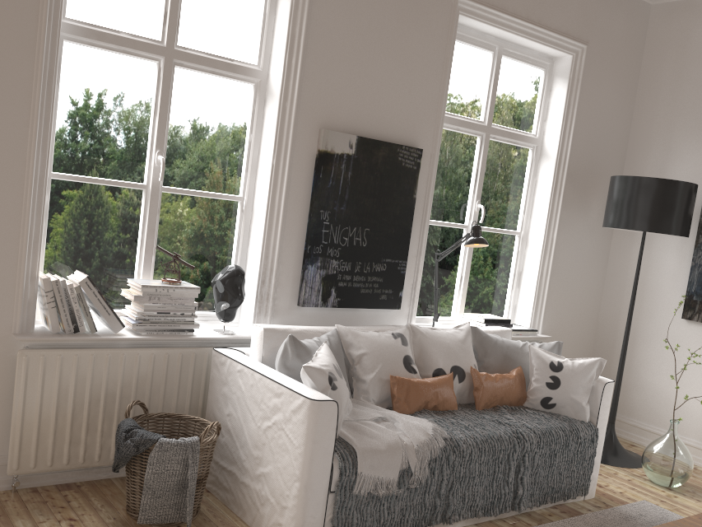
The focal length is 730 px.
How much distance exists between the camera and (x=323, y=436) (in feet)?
8.92

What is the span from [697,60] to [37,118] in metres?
4.17

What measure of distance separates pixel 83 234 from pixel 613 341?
3.76 meters

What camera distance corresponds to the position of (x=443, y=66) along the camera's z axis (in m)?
4.15

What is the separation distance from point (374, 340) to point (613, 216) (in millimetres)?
1932

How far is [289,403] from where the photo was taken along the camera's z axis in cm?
279

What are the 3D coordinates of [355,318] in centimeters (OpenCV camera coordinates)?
(3, 30, 402)

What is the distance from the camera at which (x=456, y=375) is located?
3683 millimetres

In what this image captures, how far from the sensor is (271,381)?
291cm

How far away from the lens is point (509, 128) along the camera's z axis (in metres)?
4.82

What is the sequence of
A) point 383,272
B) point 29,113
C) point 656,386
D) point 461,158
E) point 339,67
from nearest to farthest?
point 29,113
point 339,67
point 383,272
point 461,158
point 656,386

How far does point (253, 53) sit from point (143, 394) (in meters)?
1.75

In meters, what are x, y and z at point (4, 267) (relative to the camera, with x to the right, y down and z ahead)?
(-1.39, 0.01, 2.89)

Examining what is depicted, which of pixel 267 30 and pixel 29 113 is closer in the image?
pixel 29 113

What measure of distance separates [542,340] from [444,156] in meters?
1.49

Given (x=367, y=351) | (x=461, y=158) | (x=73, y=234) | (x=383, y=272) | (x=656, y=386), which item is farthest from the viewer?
(x=656, y=386)

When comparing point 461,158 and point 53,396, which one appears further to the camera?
point 461,158

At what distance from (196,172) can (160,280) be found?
560mm

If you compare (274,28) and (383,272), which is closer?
(274,28)

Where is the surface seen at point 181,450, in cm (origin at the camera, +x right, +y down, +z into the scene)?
(-66, 73, 280)

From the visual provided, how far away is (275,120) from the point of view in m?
3.60

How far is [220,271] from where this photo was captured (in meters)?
3.53

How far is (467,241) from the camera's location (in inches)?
164
